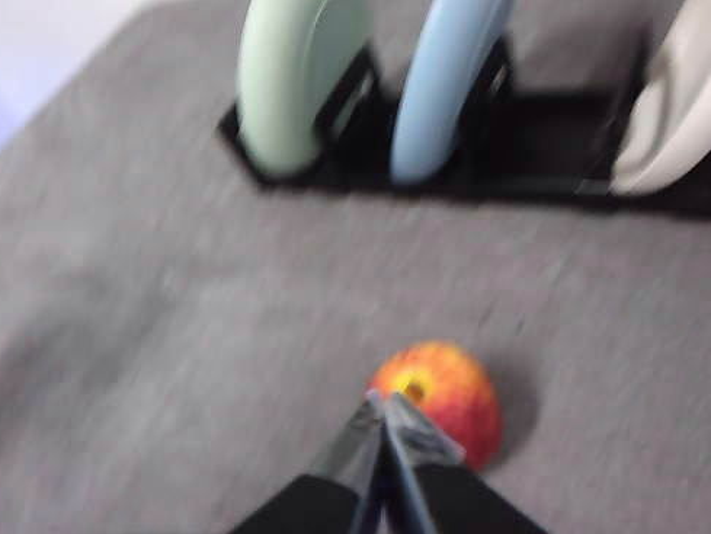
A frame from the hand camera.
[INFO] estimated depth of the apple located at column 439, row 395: 33.4cm
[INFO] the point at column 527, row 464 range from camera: 35.9cm
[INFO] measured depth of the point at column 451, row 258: 47.7cm
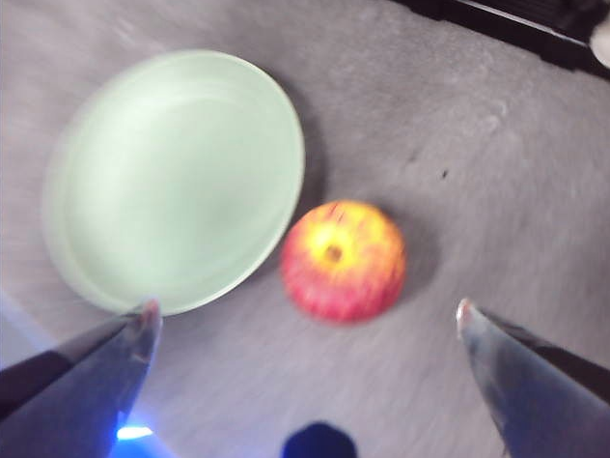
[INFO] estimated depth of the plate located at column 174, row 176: 34.5cm
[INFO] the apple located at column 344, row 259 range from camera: 23.2cm
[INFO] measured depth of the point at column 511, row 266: 26.8cm
